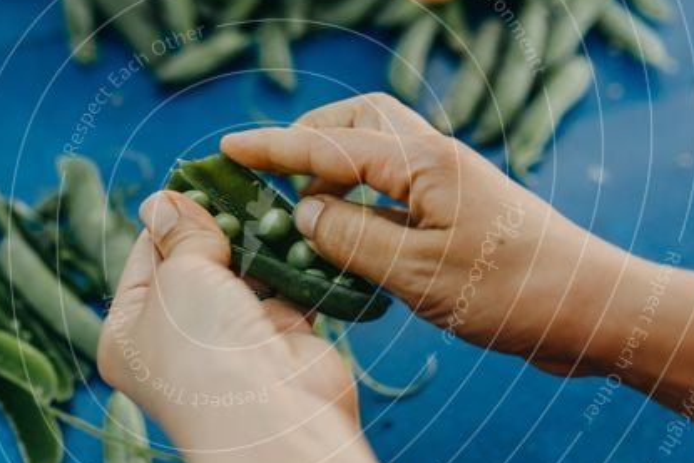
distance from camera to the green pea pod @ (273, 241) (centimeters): 62.9
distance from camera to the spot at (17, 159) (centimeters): 69.8
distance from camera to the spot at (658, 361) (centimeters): 65.2
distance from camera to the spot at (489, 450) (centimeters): 67.5
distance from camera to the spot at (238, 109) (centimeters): 70.4
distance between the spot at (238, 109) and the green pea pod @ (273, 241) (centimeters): 9.5
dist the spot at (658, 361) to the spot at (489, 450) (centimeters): 7.6
